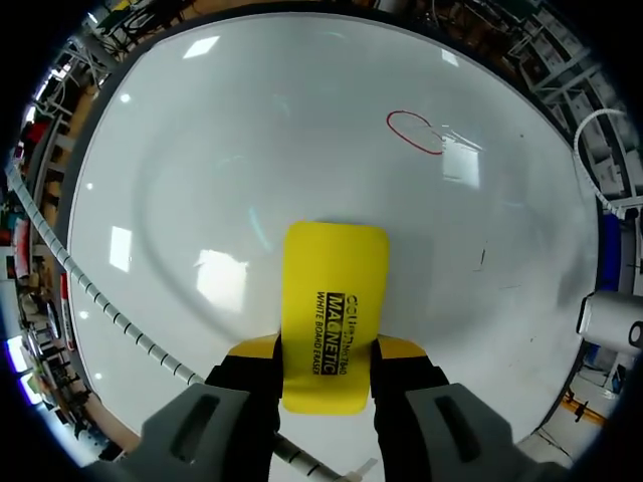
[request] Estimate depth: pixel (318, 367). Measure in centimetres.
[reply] about 8.8 cm
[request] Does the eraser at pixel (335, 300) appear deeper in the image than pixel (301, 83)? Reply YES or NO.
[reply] NO
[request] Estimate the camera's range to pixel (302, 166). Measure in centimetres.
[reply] about 12.2 cm
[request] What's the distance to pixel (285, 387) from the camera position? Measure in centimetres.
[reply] about 8.8 cm
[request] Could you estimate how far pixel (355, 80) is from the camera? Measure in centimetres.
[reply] about 12.5 cm
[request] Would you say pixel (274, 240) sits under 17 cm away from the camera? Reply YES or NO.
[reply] YES
